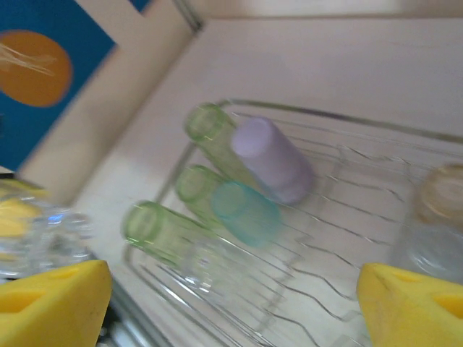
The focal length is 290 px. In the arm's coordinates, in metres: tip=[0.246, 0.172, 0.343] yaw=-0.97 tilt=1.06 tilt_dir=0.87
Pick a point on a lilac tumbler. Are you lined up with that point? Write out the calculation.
Lilac tumbler: pixel (273, 161)
Spot straight below the gripper: (346, 323)
Error right in the image ≈ -0.040 m
Error up in the image ≈ 0.173 m
Image right, in the arm's axes = (cos(yaw), sin(yaw)) = (cos(-0.97), sin(-0.97)) = (0.565, -0.825)
Image up, in the arm's axes = (-sin(yaw), cos(yaw)) = (0.825, 0.565)
Move = error right · image right + error up · image up = -0.040 · (0.565, -0.825) + 0.173 · (0.825, 0.565) = (0.120, 0.131) m
Target = tip + move = (0.246, 0.172) + (0.120, 0.131) = (0.366, 0.303) m
Length of the move = √(0.120² + 0.131²) = 0.178 m
Lined up (within 0.02 m)? 0.178 ≥ 0.02, so no
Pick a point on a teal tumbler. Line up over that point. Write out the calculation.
Teal tumbler: pixel (246, 211)
Spot straight below the gripper: (346, 323)
Error right in the image ≈ -0.087 m
Error up in the image ≈ 0.124 m
Image right, in the arm's axes = (cos(yaw), sin(yaw)) = (cos(-0.97), sin(-0.97)) = (0.565, -0.825)
Image up, in the arm's axes = (-sin(yaw), cos(yaw)) = (0.825, 0.565)
Move = error right · image right + error up · image up = -0.087 · (0.565, -0.825) + 0.124 · (0.825, 0.565) = (0.053, 0.142) m
Target = tip + move = (0.246, 0.172) + (0.053, 0.142) = (0.299, 0.314) m
Length of the move = √(0.053² + 0.142²) = 0.152 m
Lined up already (within 0.02 m)? 0.152 ≥ 0.02, so no
